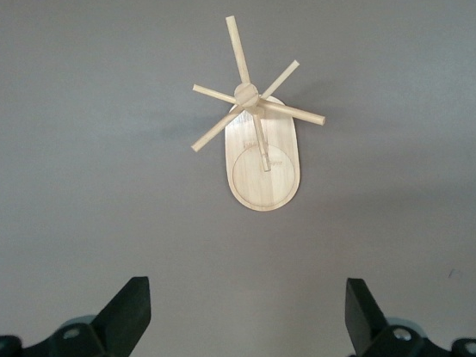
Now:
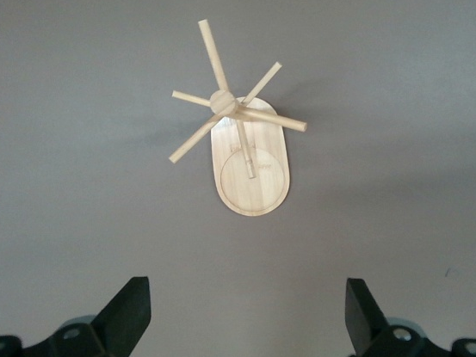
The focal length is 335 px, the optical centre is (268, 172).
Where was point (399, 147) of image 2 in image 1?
[407, 149]
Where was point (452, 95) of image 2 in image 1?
[460, 100]
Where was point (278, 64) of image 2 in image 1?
[296, 63]
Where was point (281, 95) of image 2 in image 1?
[294, 93]
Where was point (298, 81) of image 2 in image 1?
[311, 81]
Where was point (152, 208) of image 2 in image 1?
[165, 200]
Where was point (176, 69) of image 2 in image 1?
[193, 65]
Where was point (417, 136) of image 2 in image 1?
[425, 139]
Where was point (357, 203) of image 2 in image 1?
[365, 202]
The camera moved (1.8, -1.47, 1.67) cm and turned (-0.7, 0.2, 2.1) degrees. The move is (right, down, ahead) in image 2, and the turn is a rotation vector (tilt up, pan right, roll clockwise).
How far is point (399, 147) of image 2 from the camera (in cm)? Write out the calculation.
In image 1: (407, 149)
Lens distortion: small
With the camera's turn undone = (407, 149) rotated by (0.7, -0.2, -2.1) degrees = (405, 140)
Shift in y = 140 - 147 = -7 px, too small to triangulate
Depth ≈ 61.8 cm
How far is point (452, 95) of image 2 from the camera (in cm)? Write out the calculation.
In image 1: (460, 100)
Lens distortion: small
With the camera's turn undone = (460, 100) rotated by (0.7, -0.2, -2.1) degrees = (456, 89)
Shift in y = 89 - 95 = -6 px, too small to triangulate
Depth ≈ 60.6 cm
